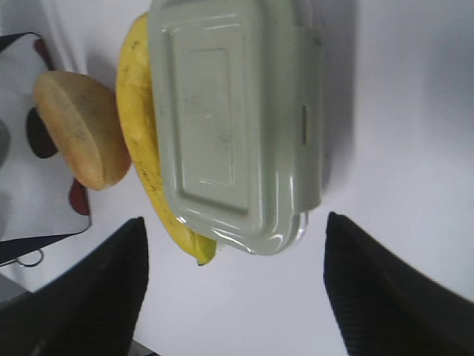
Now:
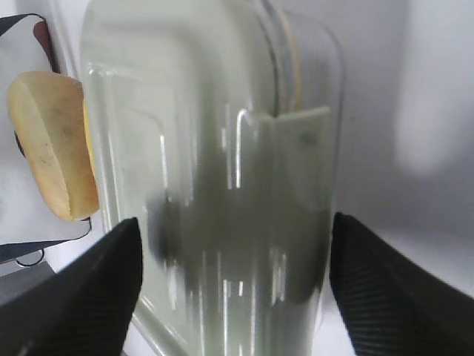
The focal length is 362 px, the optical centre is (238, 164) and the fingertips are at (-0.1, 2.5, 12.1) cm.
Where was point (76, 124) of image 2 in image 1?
[101, 108]
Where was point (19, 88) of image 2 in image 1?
[47, 83]
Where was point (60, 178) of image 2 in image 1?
[94, 149]
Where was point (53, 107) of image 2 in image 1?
[81, 94]
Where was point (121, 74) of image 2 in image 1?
[193, 25]
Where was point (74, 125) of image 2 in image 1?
[100, 109]
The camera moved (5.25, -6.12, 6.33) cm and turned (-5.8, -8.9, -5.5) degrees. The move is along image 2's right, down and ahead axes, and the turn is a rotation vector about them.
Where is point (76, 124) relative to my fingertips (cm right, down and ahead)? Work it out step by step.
Same point in image 1: (101, 108)
Lens distortion: small
With the camera's turn undone = (101, 108) rotated by (5.8, 8.9, 5.5) degrees = (167, 63)
Shift in x = 167 - 76 = 91 px
Pixels from centre = 167 - 238 = -71 px
Depth = (focal length · move right - pixels from centre · move ahead) / shift = (362 · 5.25 - (-71) · 6.33) / 91 = (1900.5 - (-449.43)) / 91 = 2349.93 / 91 = 25.8 cm
Right of the camera ≈ -11.4 cm
Down from the camera ≈ -2.8 cm
From the fingertips = (right, down, depth) - fingertips = (-11.4, -2.8, 25.8) - (-0.1, 2.5, 12.1) = (-11.3, -5.3, 13.7) cm
Between the fingers? no
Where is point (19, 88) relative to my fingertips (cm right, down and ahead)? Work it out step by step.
Same point in image 1: (47, 83)
Lens distortion: small
With the camera's turn undone = (47, 83) rotated by (5.8, 8.9, 5.5) degrees = (119, 35)
Shift in x = 119 - 19 = 100 px
Pixels from centre = 119 - 238 = -119 px
Depth = (focal length · move right - pixels from centre · move ahead) / shift = (362 · 5.25 - (-119) · 6.33) / 100 = (1900.5 - (-753.27)) / 100 = 2653.77 / 100 = 26.5 cm
Right of the camera ≈ -15.8 cm
Down from the camera ≈ -5.5 cm
From the fingertips = (right, down, depth) - fingertips = (-15.8, -5.5, 26.5) - (-0.1, 2.5, 12.1) = (-15.7, -8.0, 14.4) cm
Between the fingers? no
